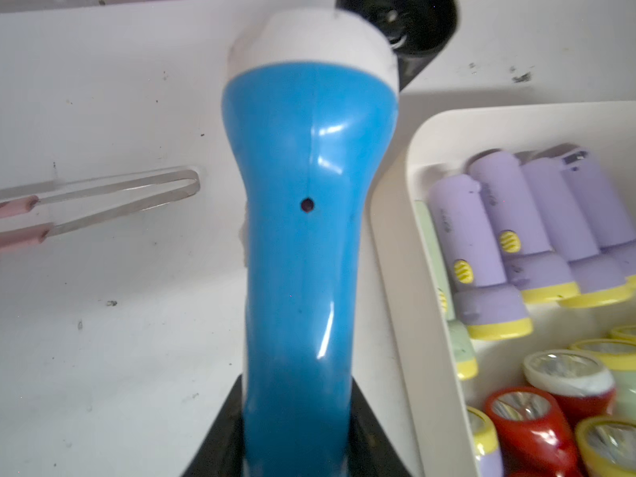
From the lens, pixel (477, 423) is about 7.5 inches away.
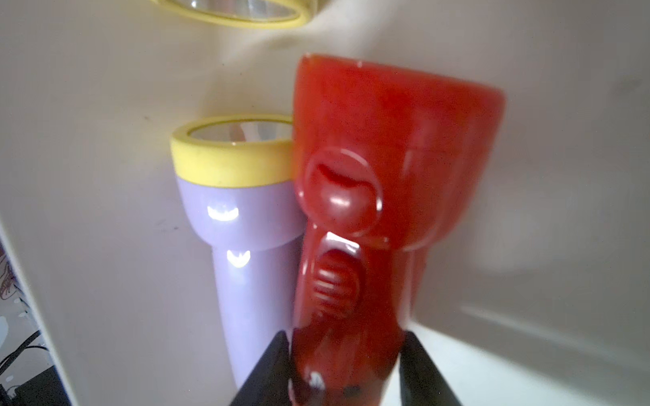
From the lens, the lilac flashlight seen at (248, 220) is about 3.2 inches away.
